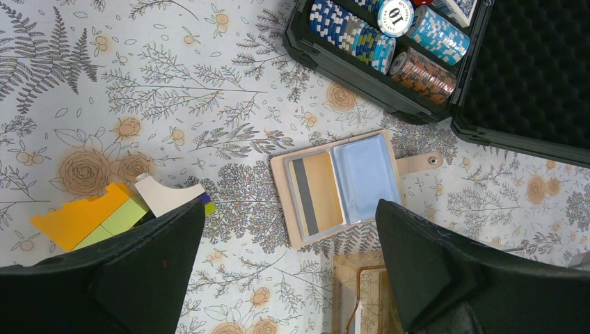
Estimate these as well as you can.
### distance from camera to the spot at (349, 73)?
0.316 metres

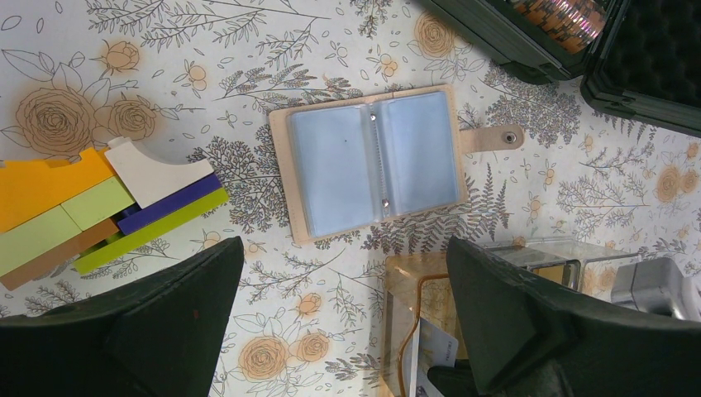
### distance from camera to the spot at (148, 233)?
0.217 metres

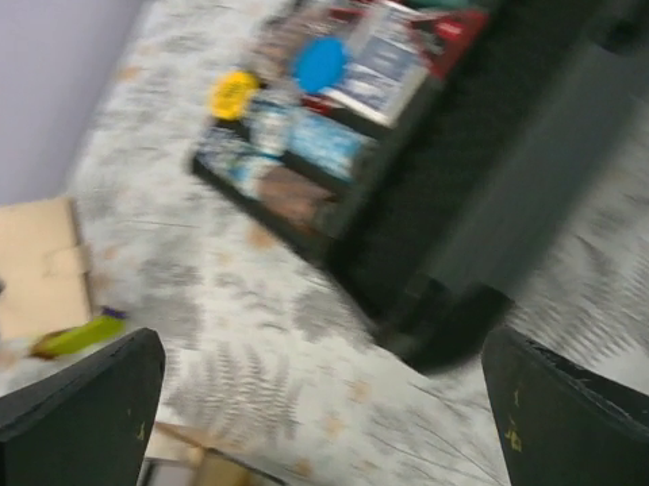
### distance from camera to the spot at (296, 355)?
0.489 metres

